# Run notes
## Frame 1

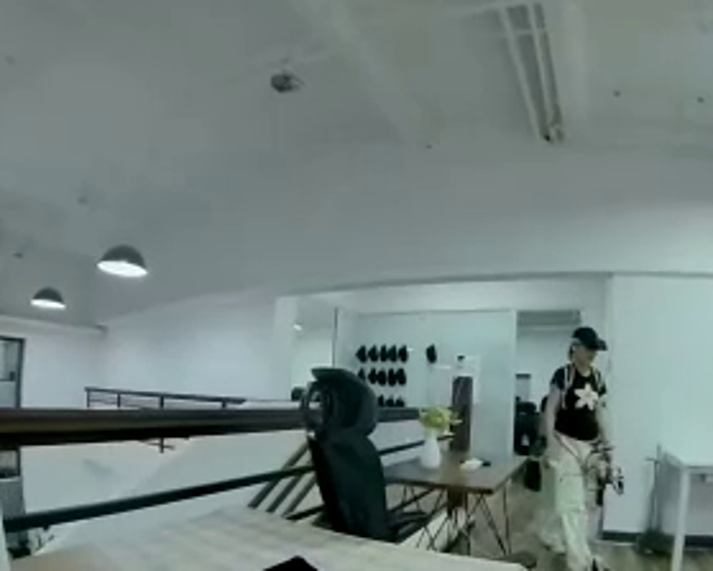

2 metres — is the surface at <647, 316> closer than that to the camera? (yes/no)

no

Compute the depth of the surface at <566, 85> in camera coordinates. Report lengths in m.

2.57 metres

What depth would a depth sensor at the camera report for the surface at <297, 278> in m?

4.16 metres

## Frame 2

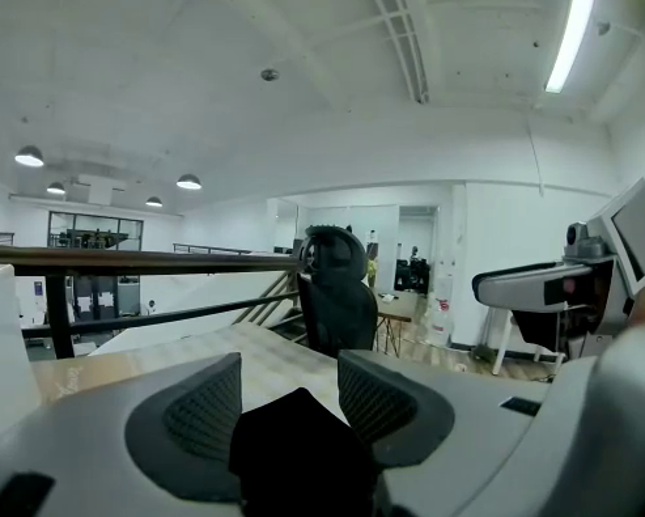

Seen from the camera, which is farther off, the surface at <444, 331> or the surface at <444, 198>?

the surface at <444, 198>

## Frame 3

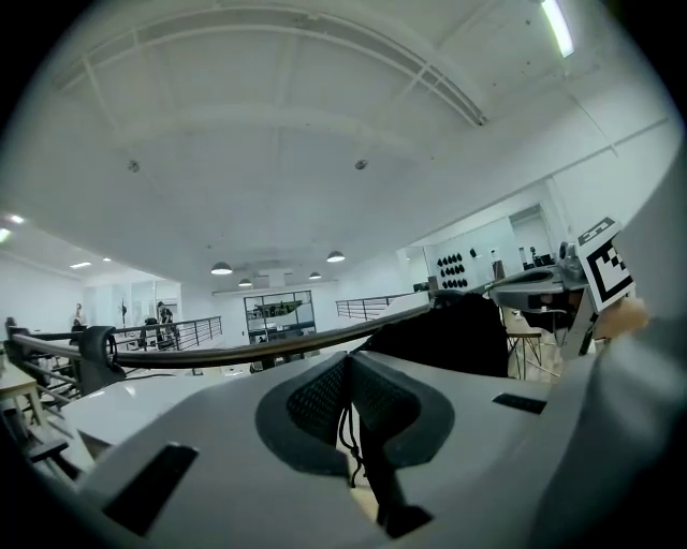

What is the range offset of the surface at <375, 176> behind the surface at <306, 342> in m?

2.30 metres

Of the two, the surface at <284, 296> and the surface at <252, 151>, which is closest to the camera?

the surface at <252, 151>

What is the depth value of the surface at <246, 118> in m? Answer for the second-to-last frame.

2.86 metres

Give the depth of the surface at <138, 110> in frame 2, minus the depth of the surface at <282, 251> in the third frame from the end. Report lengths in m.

-2.44 metres

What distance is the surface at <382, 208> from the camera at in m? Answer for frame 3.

3.93 metres

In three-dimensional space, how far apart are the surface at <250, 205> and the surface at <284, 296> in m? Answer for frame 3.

4.71 metres

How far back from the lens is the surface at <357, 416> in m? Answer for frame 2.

0.08 metres

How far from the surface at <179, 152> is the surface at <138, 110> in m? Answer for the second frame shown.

1.43 metres

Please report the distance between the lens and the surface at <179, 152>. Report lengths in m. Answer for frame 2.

3.33 metres

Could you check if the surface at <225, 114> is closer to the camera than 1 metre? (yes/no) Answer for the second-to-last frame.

no

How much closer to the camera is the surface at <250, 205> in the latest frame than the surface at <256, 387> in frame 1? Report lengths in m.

1.43 metres

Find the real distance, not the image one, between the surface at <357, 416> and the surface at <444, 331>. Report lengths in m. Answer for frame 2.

3.00 metres

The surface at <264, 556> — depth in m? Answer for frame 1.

0.66 metres

